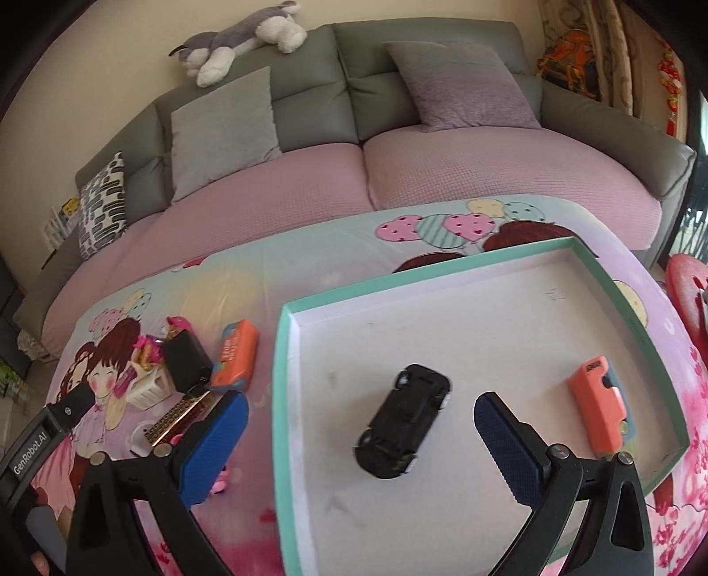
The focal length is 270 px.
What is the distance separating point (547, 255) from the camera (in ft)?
0.712

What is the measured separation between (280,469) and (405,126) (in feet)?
3.049

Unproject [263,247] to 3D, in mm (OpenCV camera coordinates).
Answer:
(-136, -93, 361)

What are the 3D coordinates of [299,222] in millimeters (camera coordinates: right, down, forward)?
(-98, -149, 424)

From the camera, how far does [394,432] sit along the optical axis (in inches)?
5.89

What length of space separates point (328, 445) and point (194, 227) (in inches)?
22.01

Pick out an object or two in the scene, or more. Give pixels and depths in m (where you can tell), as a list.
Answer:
- teal-rimmed tray (283, 377): 0.193 m
- black toy car (403, 421): 0.152 m
- orange case (600, 410)

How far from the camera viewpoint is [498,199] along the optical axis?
32.9cm

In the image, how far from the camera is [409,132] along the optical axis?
641mm

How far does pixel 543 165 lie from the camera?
1.299ft

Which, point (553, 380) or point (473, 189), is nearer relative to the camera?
point (553, 380)

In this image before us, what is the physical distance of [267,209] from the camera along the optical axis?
465mm

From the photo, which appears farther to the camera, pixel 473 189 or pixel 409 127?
pixel 409 127

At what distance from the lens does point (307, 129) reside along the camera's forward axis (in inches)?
28.87

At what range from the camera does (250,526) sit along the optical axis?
14.2 cm

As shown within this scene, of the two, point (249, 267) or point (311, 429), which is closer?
point (311, 429)

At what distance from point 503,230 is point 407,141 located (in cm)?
45.9

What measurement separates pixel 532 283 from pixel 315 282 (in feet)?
0.721
